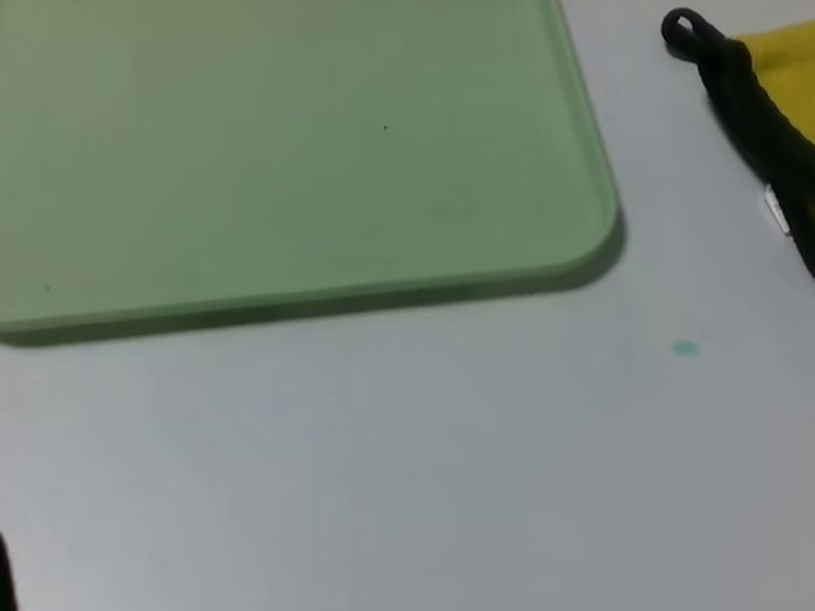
- Is the tray seen at (274, 301) to the gripper's left or to its right?
- left
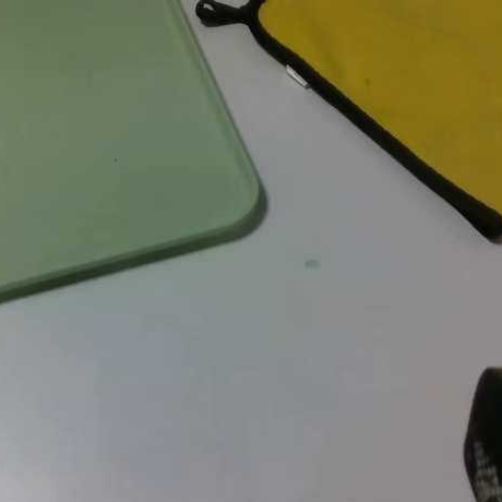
- Is the tray seen at (33, 142) to the gripper's left or to its right?
- left
